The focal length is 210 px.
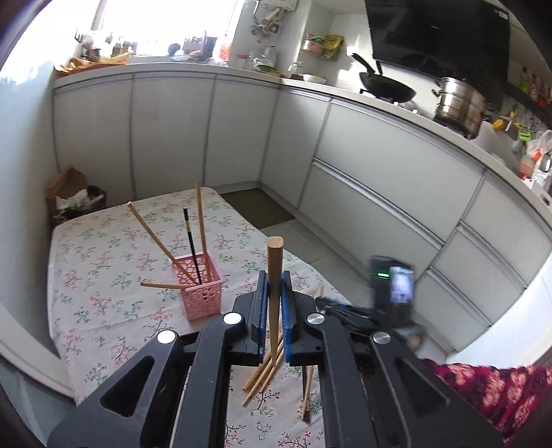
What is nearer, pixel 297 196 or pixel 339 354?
pixel 339 354

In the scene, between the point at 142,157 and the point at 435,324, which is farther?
the point at 142,157

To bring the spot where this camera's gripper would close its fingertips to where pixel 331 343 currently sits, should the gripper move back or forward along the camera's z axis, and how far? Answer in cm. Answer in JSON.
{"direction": "back", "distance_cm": 6.6}

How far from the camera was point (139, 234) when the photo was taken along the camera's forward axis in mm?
470

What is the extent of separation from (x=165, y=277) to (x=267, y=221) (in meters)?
0.832

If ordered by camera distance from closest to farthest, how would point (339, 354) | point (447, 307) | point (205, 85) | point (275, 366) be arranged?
point (339, 354) → point (275, 366) → point (447, 307) → point (205, 85)

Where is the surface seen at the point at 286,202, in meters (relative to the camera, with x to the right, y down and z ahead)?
(0.062, -0.143, 1.284)

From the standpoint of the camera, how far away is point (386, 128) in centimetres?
68.7

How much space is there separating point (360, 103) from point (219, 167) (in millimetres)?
819

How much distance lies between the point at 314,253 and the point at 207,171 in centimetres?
73.5

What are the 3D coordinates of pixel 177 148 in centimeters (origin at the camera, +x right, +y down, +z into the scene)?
(-48.9, -38.3, 92.4)

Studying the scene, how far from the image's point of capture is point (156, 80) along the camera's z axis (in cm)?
64.9

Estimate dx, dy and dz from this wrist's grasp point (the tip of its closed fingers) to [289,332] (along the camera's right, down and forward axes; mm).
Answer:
(5, 6, -57)

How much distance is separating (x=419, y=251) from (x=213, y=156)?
43.32 inches

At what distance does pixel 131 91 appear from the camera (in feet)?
1.997

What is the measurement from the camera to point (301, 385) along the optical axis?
11.06 inches

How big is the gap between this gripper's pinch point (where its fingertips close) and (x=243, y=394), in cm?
26.6

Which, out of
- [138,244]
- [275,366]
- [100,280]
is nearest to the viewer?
[275,366]

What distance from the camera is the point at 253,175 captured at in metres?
1.363

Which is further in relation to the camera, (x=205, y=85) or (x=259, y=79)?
(x=259, y=79)

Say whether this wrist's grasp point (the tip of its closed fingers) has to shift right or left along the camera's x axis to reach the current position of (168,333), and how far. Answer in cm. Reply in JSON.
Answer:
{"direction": "left", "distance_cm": 3.9}

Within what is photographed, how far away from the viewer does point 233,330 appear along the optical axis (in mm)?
71

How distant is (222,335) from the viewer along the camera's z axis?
6.6 cm

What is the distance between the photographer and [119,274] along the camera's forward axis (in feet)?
1.192

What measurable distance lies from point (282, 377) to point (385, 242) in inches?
28.43

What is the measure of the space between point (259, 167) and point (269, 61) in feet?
2.670

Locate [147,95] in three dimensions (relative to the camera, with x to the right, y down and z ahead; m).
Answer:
(-0.557, -0.566, 0.670)
